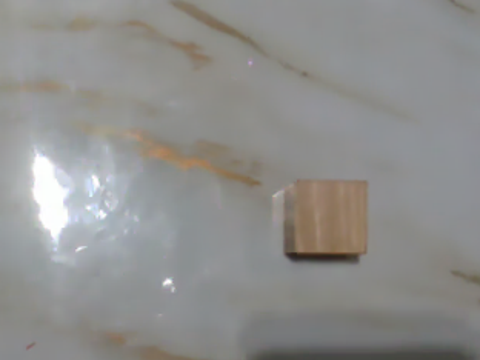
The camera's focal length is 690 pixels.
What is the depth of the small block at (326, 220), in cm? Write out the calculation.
True span: about 3.1 cm
Endpoints: (326, 180), (326, 256)
Span in pixels = 256 - 180 = 76 px
Distance = focal length * true span / span in pixels = 690 * 3.1 / 76 = 28.1 cm
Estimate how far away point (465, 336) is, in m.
0.31
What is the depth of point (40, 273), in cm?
31.3
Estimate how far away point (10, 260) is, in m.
0.31
